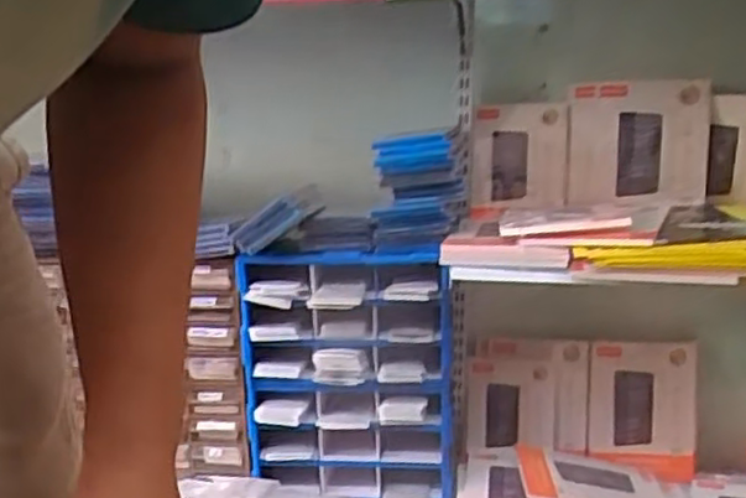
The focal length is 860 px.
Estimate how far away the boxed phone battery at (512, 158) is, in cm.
154.3
